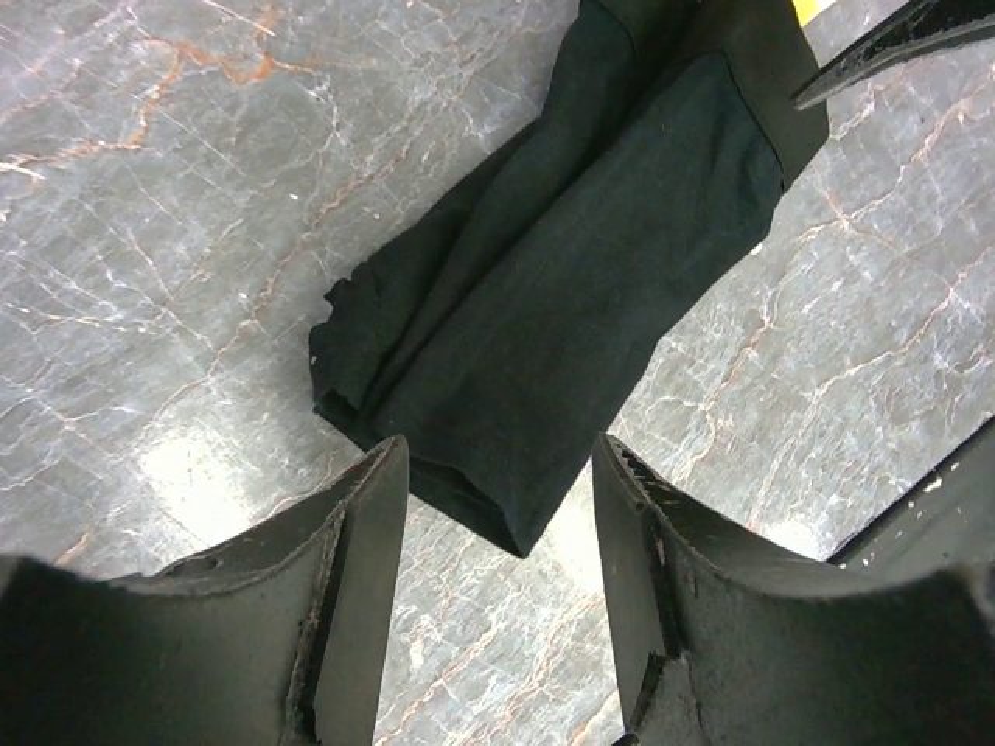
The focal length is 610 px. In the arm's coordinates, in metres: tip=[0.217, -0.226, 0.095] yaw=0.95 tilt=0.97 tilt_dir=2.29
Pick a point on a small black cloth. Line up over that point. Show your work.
Small black cloth: at (492, 338)
Where the gripper would land: (443, 439)
Error right in the picture ≈ 0.017 m
Error up in the picture ≈ 0.036 m
Picture right, in the arm's axes = (cos(yaw), sin(yaw)) = (cos(0.95), sin(0.95)) = (0.582, 0.813)
Picture up, in the arm's axes = (-sin(yaw), cos(yaw)) = (-0.813, 0.582)
Move = error right · picture right + error up · picture up = 0.017 · (0.582, 0.813) + 0.036 · (-0.813, 0.582) = (-0.019, 0.035) m
New position = tip + move = (0.217, -0.226) + (-0.019, 0.035) = (0.198, -0.191) m
Length of the move = √((-0.019)² + 0.035²) = 0.040 m
Lined up before the move (within 0.02 m)? 0.040 ≥ 0.02, so no
